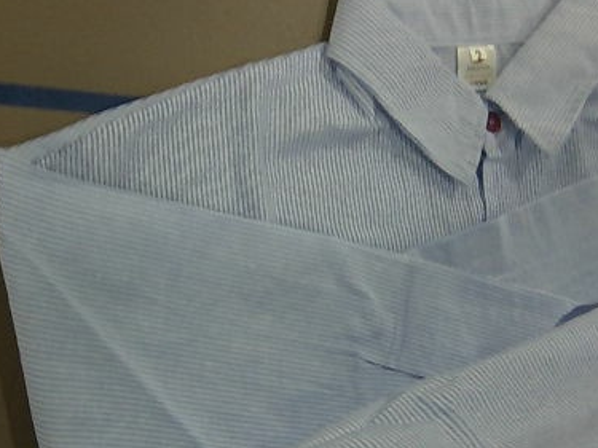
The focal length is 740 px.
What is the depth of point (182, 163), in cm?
35.4
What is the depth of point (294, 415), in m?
0.368
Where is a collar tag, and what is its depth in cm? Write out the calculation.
Location: (474, 58)
Edges: (476, 45), (476, 91)
Size in pixels = 91 − 45 = 46 px
Real size ≈ 2.6 cm
Depth = focal length × real size / size in pixels = 740 × 2.6 / 46 = 41.8 cm
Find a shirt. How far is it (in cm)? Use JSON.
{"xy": [216, 289], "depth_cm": 35.7}
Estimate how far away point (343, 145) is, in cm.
38.3
